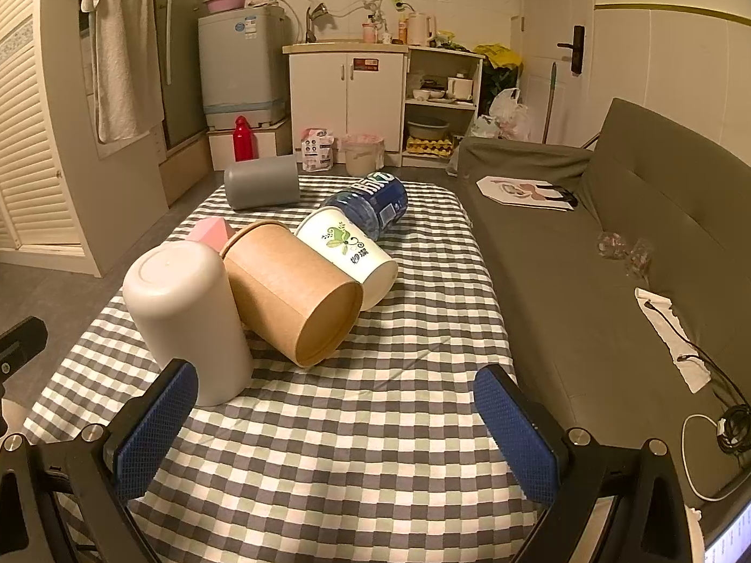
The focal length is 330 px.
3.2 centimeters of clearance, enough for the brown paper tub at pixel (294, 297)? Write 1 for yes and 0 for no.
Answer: 0
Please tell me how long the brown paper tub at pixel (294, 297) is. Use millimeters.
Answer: 112 millimeters
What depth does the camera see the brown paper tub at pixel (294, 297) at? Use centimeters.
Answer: 20.3 centimeters
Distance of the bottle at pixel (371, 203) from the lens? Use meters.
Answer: 0.336 meters
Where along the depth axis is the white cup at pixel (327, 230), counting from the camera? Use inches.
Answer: 11.2 inches
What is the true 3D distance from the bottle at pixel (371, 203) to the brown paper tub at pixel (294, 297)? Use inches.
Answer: 6.7 inches
